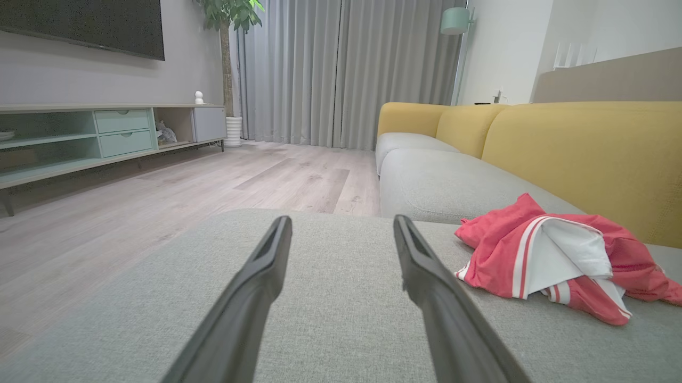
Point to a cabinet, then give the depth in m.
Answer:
(106, 133), 1.587 m

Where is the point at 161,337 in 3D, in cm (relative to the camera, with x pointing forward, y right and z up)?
(23.3, -16.5, -12.3)

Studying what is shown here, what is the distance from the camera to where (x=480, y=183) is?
860 mm

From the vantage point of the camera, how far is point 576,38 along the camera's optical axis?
1522 millimetres

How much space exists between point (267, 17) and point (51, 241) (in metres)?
3.519

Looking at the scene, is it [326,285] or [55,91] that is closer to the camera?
[326,285]

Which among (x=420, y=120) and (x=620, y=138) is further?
(x=420, y=120)

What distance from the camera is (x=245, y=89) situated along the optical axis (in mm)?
3660

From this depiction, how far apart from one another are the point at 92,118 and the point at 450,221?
2.020 m

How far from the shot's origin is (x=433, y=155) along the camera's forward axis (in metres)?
1.373

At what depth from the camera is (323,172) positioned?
233.1 centimetres

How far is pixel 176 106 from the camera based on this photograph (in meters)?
2.132

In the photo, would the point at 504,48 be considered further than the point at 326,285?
Yes

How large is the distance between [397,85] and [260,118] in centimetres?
197.1

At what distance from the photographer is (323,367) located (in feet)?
0.703

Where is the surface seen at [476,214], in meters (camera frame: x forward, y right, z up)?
(0.689, 0.360, -0.030)

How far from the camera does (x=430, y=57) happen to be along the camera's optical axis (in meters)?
3.319

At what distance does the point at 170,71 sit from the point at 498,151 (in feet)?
9.438
